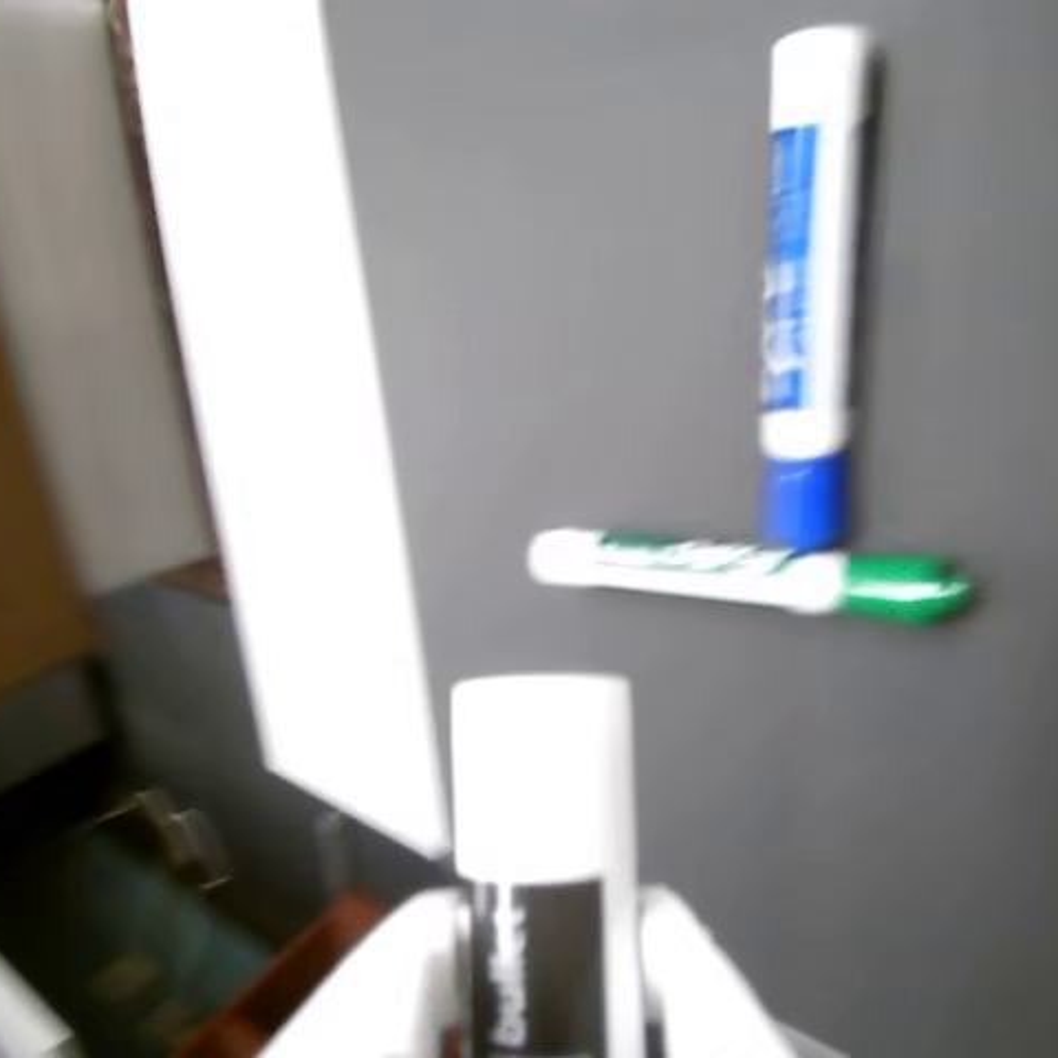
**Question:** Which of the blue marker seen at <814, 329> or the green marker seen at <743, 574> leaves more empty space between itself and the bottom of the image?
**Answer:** the blue marker

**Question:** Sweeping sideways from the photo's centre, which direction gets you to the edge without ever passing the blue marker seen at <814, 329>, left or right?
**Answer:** left

